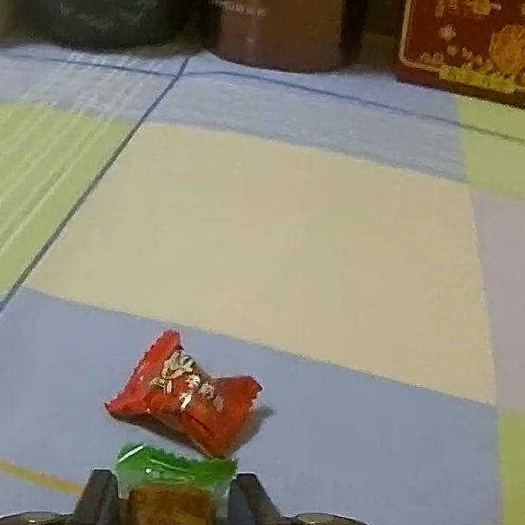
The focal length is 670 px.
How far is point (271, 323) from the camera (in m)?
0.224
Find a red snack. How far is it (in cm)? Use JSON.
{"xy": [167, 386], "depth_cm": 18.5}
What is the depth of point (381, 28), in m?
0.431
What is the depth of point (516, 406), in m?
0.195
